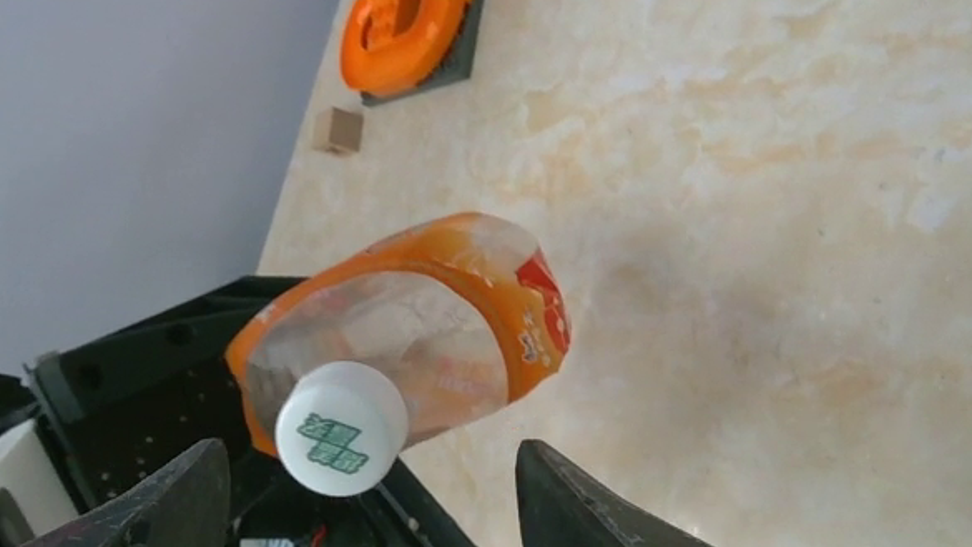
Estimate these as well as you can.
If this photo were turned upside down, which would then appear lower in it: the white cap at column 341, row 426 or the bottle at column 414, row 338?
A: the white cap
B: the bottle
B
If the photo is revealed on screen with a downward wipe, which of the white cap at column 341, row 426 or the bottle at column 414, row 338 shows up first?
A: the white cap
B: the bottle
B
